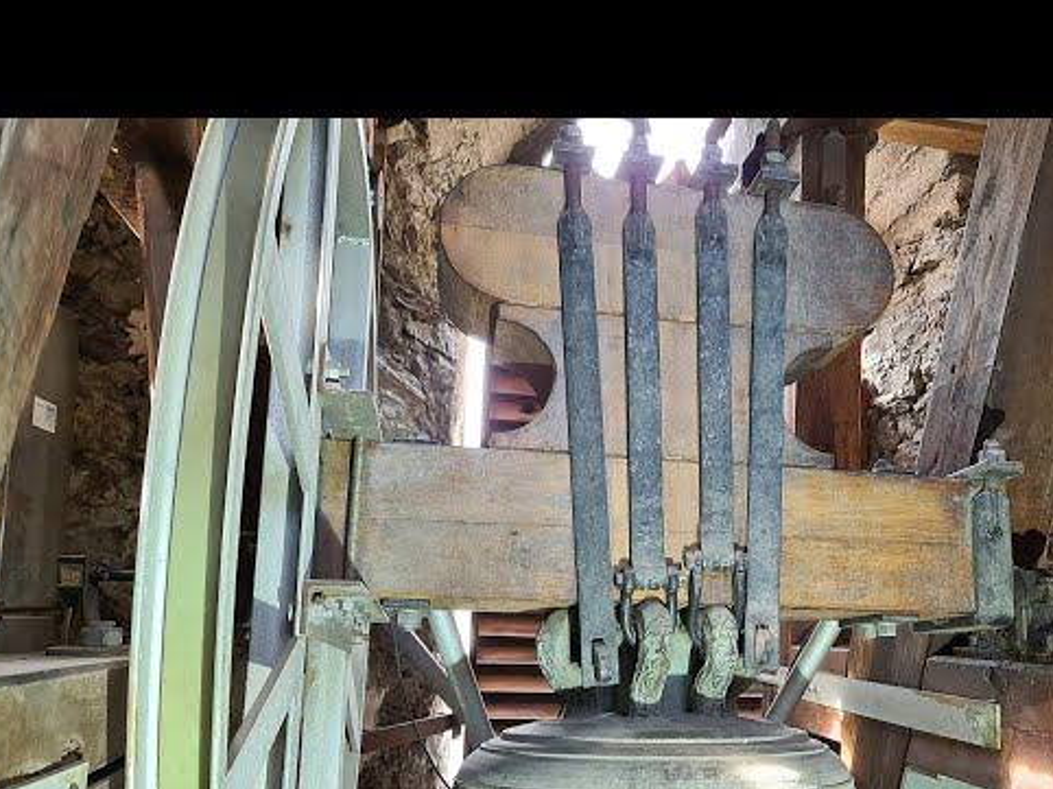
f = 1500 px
**Question:** Can you tell how far the metal rod @ (586,425) is from the camera (m)? Number only.
**Answer:** 1.98

**Question:** Let me know whether the horizontal wooden plank @ (531,540) is farther from the camera than 3 m.
**Answer:** no

**Question:** distance camera the wheel rim
Answer in m. Number only.
**Answer:** 1.36

**Question:** Which sits closer to the camera, the spot at pixel (1034,466) or the spot at pixel (719,582), in this frame?
**Answer:** spot at pixel (719,582)

**Question:** In this picture, how far from the camera is the spot at pixel (759,256) (m)? Number only.
**Answer:** 2.07

